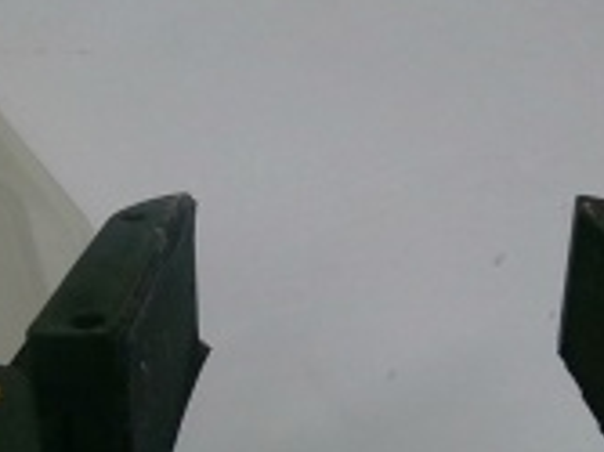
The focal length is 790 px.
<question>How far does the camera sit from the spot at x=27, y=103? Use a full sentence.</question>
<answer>The z-distance from the camera to the spot at x=27, y=103 is 24.4 centimeters.</answer>
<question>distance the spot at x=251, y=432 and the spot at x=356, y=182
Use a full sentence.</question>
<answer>Measured point to point, the spot at x=251, y=432 and the spot at x=356, y=182 are 9.0 centimeters apart.</answer>
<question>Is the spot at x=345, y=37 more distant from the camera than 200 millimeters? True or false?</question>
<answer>true</answer>
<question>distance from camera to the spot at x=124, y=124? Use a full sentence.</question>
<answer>The camera sees the spot at x=124, y=124 at a depth of 24.3 centimeters.</answer>
